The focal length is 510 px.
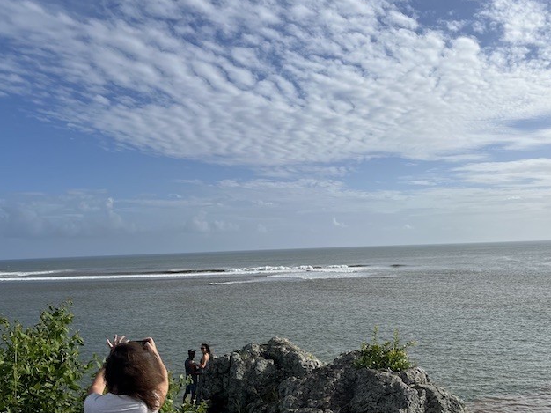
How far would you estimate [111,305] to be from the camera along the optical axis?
51597mm

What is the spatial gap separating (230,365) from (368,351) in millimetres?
3334

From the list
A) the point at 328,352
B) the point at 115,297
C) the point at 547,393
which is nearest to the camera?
the point at 547,393

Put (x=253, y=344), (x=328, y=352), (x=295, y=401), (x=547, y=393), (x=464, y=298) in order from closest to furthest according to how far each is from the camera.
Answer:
(x=295, y=401), (x=253, y=344), (x=547, y=393), (x=328, y=352), (x=464, y=298)

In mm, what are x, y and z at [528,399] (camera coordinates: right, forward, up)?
(8222, 16181, -6273)

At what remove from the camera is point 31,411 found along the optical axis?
6.46 metres

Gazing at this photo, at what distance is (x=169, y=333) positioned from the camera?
32.2 m

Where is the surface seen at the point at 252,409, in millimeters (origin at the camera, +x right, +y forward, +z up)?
(-508, 11272, -4489)

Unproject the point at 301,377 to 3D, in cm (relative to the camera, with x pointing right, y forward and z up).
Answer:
(57, 1108, -372)

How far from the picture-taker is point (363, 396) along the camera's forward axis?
9710mm

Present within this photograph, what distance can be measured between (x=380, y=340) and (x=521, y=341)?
24.3 feet

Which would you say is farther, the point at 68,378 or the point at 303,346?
the point at 303,346

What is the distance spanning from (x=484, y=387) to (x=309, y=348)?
939cm

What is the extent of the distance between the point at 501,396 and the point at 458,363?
4.99 meters

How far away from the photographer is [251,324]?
34.5 m

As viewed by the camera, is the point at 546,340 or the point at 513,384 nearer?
the point at 513,384

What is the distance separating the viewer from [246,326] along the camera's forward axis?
111ft

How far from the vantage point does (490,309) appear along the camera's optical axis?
39.0m

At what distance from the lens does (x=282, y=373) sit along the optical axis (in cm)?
1169

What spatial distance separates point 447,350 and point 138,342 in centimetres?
2330

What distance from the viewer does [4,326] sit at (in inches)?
281

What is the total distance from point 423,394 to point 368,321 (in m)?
25.1
